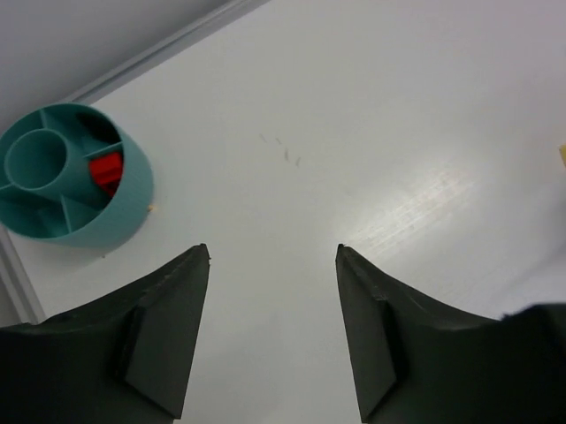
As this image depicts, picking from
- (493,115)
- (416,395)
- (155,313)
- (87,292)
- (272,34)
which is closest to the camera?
(416,395)

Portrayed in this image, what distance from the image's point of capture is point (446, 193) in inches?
16.53

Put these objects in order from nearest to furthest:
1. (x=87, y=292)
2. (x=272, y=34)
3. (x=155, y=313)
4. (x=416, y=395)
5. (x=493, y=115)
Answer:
(x=416, y=395) → (x=155, y=313) → (x=87, y=292) → (x=493, y=115) → (x=272, y=34)

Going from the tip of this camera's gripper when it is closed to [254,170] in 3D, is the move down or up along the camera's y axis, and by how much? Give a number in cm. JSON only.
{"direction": "up", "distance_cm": 7.2}

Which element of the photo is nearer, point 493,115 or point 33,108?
point 493,115

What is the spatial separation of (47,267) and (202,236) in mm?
196

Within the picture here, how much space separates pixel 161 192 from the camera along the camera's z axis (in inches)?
17.22

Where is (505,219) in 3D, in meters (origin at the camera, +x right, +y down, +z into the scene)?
(0.261, 0.009, 0.409)

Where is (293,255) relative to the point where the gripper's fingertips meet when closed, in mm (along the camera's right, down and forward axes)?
(15, 33, 262)

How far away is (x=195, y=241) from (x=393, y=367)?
14.56 inches

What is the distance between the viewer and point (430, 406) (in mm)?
64

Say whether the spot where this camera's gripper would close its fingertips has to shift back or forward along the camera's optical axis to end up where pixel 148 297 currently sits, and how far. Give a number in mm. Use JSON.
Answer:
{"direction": "back", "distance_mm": 59}

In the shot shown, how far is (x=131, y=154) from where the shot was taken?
35.9 centimetres

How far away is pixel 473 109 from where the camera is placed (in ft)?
1.46

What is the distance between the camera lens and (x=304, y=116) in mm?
452

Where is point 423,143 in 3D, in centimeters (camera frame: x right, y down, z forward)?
(17.3, -8.7, 43.6)

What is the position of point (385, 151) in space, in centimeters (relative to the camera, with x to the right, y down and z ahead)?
(12.4, -7.7, 43.6)

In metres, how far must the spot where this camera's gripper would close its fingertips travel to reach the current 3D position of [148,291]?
0.06

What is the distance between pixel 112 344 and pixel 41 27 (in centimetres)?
49.3

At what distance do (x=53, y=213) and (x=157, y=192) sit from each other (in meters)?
0.12

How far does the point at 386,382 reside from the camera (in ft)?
0.26

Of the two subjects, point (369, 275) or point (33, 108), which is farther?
point (33, 108)

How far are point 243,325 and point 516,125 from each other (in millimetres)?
419

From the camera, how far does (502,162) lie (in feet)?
1.40

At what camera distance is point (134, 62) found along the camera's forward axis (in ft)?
1.63

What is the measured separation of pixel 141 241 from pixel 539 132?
514 mm
